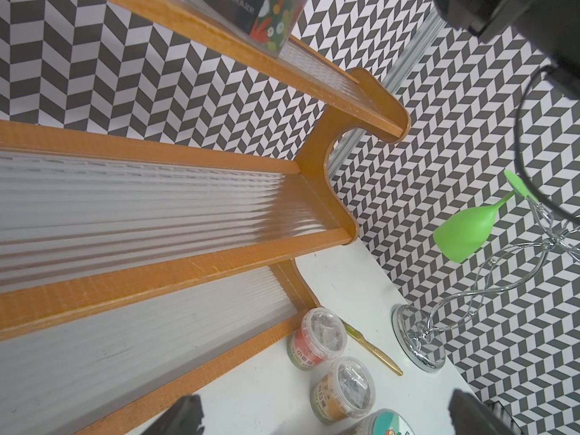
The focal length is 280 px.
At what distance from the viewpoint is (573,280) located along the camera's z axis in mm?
502

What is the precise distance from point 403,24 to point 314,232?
1.873 feet

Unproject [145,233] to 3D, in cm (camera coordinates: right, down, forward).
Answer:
(-11.0, 1.4, 22.8)

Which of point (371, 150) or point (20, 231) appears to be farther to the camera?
point (371, 150)

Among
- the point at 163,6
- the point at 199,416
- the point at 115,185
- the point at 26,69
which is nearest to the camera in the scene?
the point at 199,416

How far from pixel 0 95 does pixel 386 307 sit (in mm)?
698

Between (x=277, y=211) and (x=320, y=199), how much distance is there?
9.7 cm

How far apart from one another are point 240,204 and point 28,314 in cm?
19.6

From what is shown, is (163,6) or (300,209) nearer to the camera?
(163,6)

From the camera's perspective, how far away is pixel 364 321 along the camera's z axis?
55.1 cm

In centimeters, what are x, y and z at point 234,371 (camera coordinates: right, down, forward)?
(-6.6, 18.0, 34.4)

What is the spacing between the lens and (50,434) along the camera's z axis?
229 millimetres

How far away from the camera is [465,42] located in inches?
24.85

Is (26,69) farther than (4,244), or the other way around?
(26,69)

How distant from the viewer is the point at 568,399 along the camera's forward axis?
0.504 metres

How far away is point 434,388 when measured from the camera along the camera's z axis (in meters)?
0.535

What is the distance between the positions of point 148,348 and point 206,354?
6.4cm

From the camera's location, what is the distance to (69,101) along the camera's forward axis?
0.411 meters

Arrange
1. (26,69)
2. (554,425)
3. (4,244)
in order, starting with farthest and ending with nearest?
(554,425) → (26,69) → (4,244)

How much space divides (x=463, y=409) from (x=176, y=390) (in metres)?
0.286

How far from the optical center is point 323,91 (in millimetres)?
209

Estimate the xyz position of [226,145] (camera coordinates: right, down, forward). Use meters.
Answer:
(-0.127, -0.137, 0.615)

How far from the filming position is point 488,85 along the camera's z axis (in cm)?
61.1
